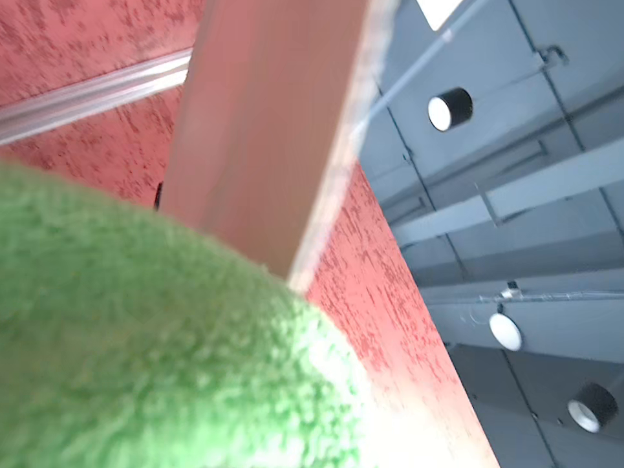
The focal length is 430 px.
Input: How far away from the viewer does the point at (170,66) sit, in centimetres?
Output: about 70.2 centimetres
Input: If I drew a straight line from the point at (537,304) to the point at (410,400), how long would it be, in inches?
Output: about 82.3 inches
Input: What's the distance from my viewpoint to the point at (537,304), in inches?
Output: about 99.0 inches
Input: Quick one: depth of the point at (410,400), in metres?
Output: about 0.772 metres
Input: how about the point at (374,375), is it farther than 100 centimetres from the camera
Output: no
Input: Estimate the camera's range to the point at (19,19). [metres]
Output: about 0.481 metres
